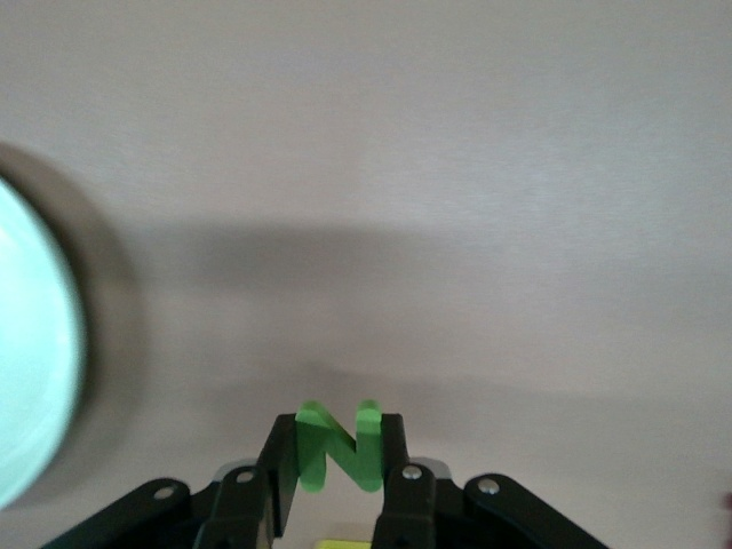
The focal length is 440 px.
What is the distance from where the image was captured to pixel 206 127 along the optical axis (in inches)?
8.07

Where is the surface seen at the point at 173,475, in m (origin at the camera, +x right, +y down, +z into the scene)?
(-0.101, 0.103, 0.227)

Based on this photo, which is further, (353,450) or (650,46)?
(650,46)

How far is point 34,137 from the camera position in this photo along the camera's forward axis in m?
0.210

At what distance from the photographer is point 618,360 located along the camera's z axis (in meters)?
0.208

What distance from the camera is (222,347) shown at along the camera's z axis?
217mm

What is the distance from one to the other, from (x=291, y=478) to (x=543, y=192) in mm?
158

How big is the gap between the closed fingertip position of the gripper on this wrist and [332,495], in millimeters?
79

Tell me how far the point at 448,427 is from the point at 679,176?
0.514 ft

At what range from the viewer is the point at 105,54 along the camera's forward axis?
0.203 m

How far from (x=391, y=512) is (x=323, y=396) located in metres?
0.126

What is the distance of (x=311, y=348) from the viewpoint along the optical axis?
215 millimetres

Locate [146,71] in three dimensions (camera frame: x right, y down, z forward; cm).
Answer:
(-10.3, -9.5, 20.3)

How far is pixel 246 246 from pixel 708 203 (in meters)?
0.213

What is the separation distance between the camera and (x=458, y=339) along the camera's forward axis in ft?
0.691

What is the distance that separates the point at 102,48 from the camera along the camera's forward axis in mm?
203

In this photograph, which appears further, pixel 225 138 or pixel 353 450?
pixel 225 138

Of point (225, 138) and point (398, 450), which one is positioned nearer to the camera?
point (398, 450)

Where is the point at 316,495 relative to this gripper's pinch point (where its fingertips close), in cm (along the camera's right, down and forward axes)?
(-1.6, 5.2, 5.9)

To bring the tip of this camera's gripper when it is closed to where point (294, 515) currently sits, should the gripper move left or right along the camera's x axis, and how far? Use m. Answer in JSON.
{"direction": "left", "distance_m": 0.027}

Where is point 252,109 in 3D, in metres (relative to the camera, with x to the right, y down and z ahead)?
(-0.054, -0.077, 0.203)

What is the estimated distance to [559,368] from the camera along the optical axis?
8.26 inches

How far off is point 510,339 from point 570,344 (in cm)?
2.8

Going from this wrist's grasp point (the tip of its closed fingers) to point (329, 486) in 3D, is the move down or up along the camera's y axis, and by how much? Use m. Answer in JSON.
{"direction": "down", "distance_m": 0.046}

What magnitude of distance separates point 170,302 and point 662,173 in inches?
9.34
